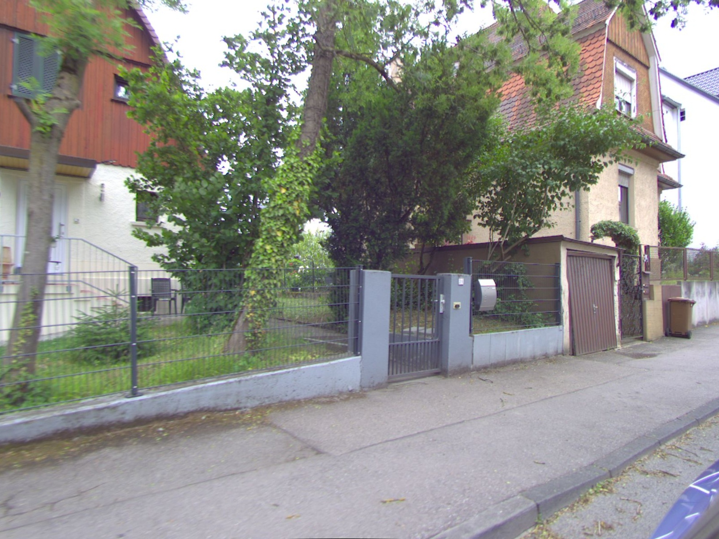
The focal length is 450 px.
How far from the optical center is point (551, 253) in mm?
8372

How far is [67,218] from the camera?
10032 mm

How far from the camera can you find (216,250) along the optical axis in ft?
25.7

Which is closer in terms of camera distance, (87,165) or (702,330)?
(87,165)

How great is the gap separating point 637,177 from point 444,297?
10.4 meters

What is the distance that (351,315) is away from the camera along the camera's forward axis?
5.53 meters

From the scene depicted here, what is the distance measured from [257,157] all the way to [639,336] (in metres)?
9.51

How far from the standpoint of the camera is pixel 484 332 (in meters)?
6.69

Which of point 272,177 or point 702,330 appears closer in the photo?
point 272,177

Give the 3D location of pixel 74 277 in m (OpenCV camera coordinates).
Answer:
(-5.78, 0.16, 8.87)

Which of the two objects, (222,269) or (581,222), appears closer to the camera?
(222,269)

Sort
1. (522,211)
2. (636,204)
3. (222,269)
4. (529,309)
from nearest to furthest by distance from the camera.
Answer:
(222,269)
(529,309)
(522,211)
(636,204)

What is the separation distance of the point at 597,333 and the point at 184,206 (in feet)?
26.0

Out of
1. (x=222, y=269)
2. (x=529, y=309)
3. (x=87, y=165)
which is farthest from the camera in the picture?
(x=87, y=165)

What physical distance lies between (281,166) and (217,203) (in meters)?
2.10

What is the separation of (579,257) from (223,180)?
671 centimetres

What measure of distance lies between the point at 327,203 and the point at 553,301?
4.66 m

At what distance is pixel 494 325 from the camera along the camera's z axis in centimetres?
776

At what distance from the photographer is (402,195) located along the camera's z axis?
7.73 meters

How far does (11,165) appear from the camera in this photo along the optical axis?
936 centimetres

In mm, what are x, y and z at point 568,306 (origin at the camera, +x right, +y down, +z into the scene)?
(3790, 643, 8230)

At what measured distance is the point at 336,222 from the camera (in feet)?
27.6

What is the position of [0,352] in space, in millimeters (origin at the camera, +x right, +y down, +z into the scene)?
(-4941, 1106, 6001)
